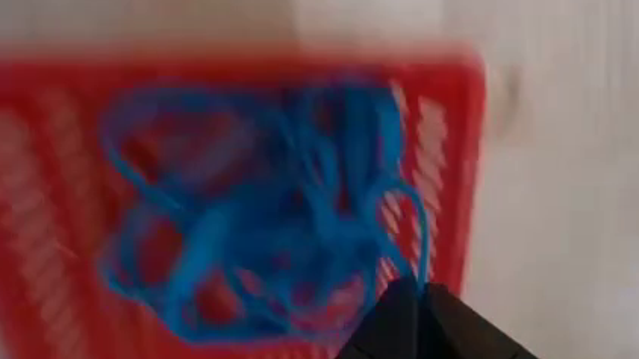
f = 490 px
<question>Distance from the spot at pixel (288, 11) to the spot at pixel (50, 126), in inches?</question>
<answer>3.1 in</answer>
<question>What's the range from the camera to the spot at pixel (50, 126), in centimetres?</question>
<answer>15.8 cm</answer>
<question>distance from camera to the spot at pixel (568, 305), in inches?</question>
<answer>8.3 in</answer>
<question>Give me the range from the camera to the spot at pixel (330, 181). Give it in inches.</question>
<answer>6.4 in</answer>
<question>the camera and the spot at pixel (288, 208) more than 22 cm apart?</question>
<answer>no</answer>
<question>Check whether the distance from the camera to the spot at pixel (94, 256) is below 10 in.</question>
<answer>yes</answer>
